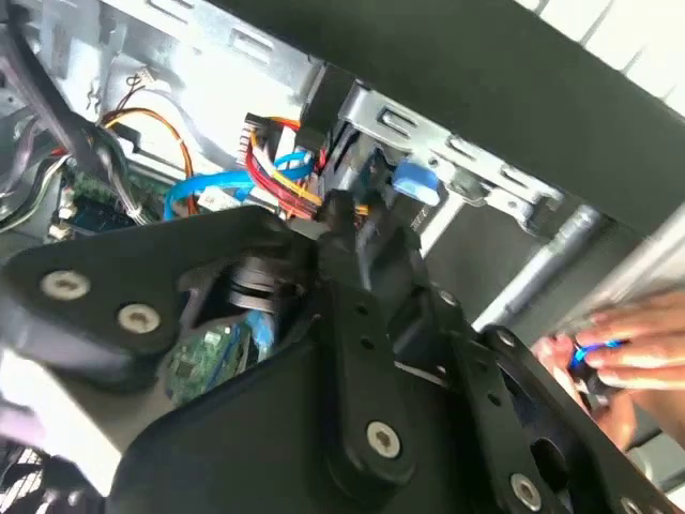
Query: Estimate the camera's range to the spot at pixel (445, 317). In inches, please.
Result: 4.4
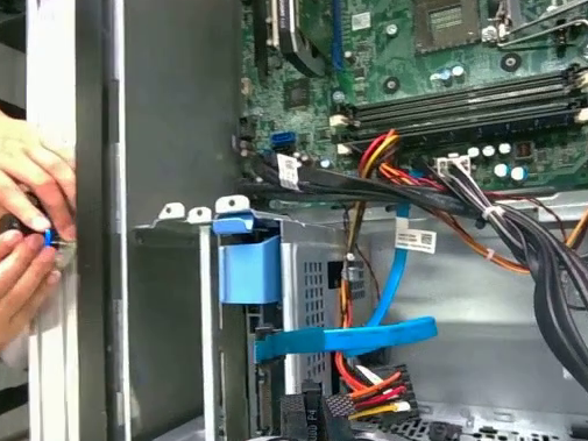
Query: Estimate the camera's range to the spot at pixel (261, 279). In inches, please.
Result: 7.9
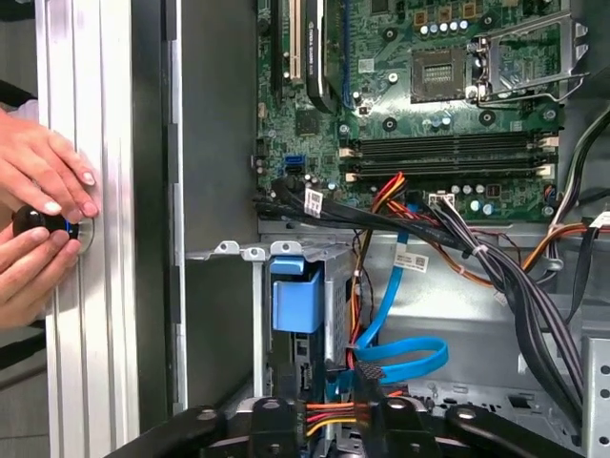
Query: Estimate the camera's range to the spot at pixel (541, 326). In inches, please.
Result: 8.3
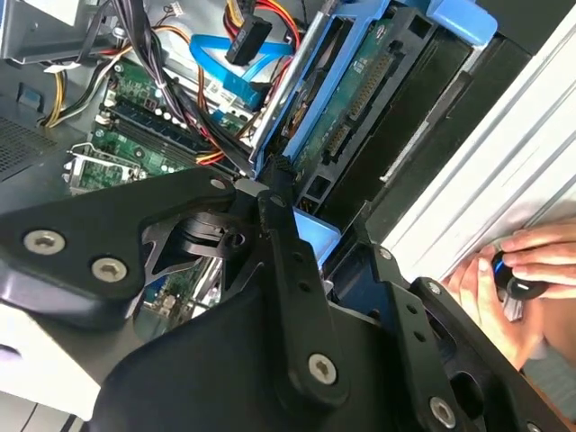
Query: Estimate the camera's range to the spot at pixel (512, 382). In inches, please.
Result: 3.4
